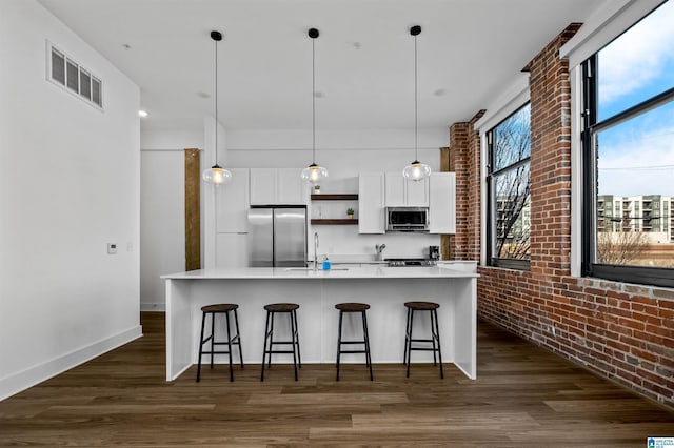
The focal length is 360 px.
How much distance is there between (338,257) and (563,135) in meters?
3.66

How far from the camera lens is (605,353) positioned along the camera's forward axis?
295 cm

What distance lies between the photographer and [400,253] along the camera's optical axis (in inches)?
246

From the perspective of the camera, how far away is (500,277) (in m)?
4.71

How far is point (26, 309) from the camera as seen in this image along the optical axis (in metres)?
2.86

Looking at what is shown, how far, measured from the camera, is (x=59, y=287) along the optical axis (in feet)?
10.5

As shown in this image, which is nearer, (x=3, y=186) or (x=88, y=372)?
(x=3, y=186)

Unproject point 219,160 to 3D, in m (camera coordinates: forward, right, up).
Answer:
(6.02, -1.95, 1.06)

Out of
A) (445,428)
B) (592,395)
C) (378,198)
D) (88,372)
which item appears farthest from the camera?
(378,198)

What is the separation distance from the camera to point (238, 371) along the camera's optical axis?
128 inches

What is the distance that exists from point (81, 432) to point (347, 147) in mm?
5184

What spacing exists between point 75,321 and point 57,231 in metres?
0.86

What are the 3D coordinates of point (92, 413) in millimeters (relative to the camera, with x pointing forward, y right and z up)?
(2459, -1662, -1291)

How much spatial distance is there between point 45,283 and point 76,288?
0.37 m

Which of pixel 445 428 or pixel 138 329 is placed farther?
pixel 138 329

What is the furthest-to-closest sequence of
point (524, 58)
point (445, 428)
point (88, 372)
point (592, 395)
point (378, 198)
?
point (378, 198) → point (524, 58) → point (88, 372) → point (592, 395) → point (445, 428)

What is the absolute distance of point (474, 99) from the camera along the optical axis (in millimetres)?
5035

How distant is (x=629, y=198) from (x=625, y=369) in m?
1.35

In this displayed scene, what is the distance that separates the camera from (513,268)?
4.80 m

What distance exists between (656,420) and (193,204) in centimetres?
613

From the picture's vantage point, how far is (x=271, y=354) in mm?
3412

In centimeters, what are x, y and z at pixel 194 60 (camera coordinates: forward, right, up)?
(390, -154, 176)
